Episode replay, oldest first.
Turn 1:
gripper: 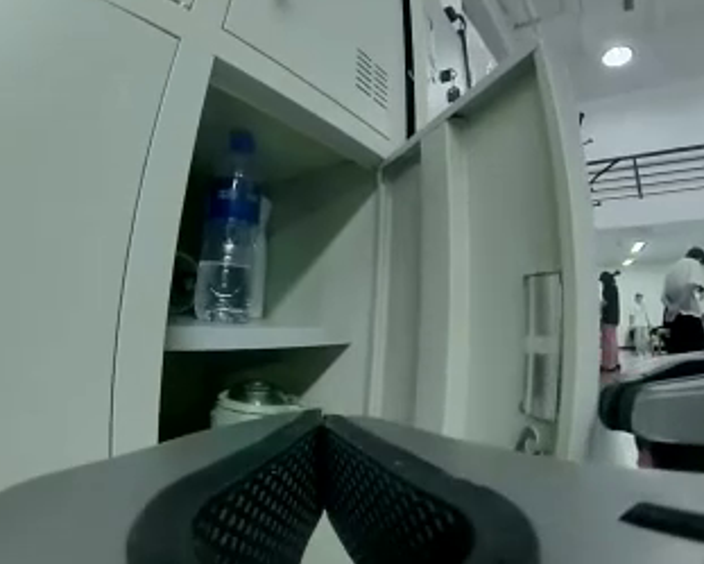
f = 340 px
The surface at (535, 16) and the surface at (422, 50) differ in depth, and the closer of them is the surface at (422, 50).
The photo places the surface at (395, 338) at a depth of thirty-eight centimetres.
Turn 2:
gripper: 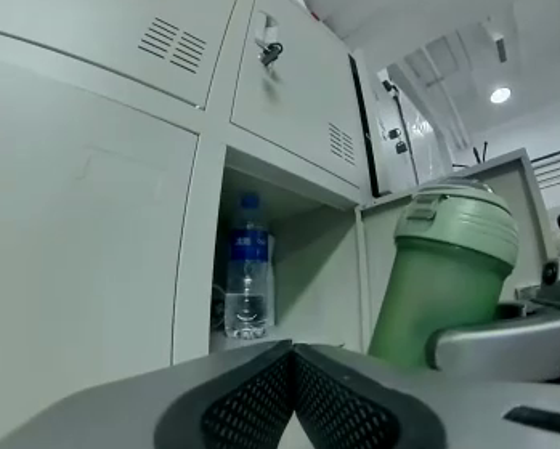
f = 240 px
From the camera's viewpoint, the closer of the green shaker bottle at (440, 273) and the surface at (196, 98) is the green shaker bottle at (440, 273).
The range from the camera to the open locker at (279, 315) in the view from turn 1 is fifty-two centimetres.
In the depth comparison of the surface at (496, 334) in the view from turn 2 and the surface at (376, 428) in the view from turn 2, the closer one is the surface at (376, 428) in the view from turn 2.
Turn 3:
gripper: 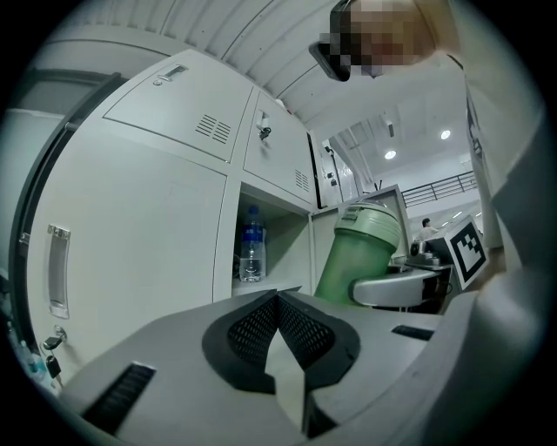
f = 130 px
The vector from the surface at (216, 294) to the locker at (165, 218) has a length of thirteen centimetres.
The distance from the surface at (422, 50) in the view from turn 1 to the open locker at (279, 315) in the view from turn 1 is forty-seven centimetres.
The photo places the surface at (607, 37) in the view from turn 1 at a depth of three hundred sixty centimetres.
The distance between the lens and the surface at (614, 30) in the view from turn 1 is three hundred forty-seven centimetres.
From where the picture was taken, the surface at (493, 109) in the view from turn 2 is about three hundred eighty-four centimetres away.
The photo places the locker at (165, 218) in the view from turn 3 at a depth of fourteen centimetres.
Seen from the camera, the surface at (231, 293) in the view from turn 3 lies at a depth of nineteen centimetres.
